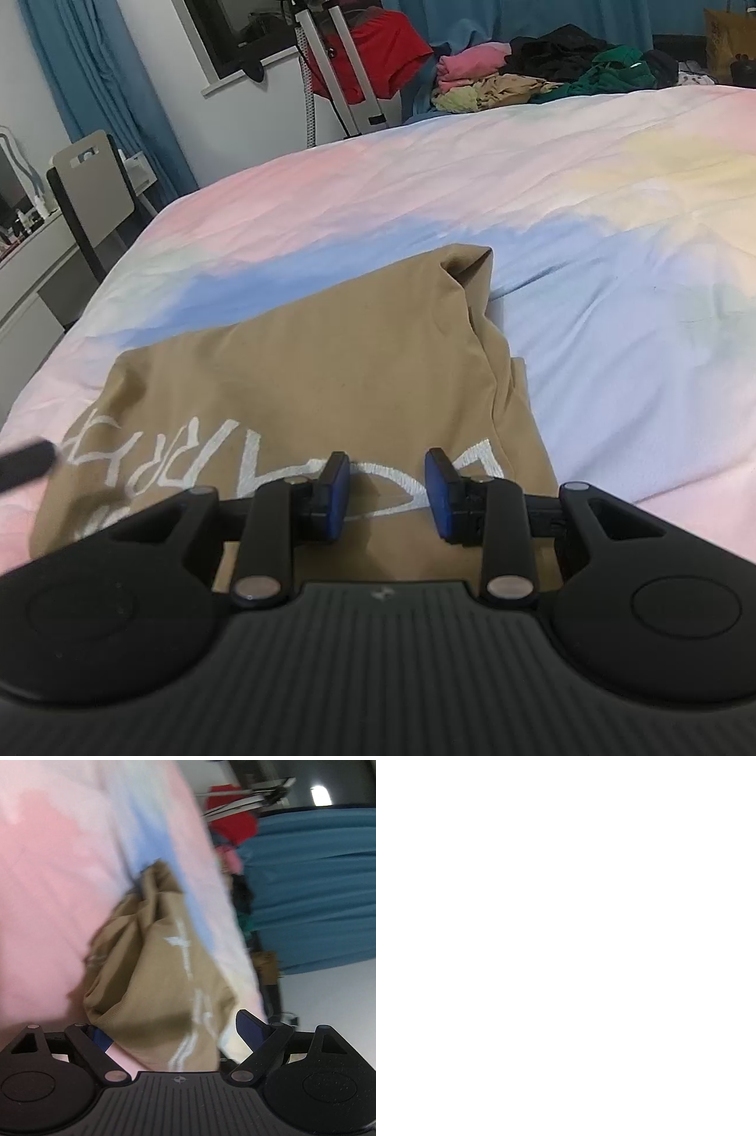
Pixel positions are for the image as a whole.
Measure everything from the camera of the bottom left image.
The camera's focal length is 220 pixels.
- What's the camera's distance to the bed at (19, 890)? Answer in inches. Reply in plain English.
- The z-distance from the camera to the bed at (19, 890) is 3.9 inches.
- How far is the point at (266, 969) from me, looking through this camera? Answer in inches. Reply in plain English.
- From the lens, the point at (266, 969) is about 76.0 inches away.
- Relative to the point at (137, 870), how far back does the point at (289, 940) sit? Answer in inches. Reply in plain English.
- The range offset of the point at (289, 940) beyond the point at (137, 870) is 70.8 inches.
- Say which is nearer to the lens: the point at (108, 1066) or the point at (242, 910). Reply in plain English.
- The nearer to the camera, of the point at (108, 1066) and the point at (242, 910), is the point at (108, 1066).
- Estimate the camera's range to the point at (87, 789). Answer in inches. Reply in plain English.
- The point at (87, 789) lies at roughly 6.3 inches from the camera.
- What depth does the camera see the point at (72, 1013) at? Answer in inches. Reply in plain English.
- The range from the camera to the point at (72, 1013) is 4.8 inches.
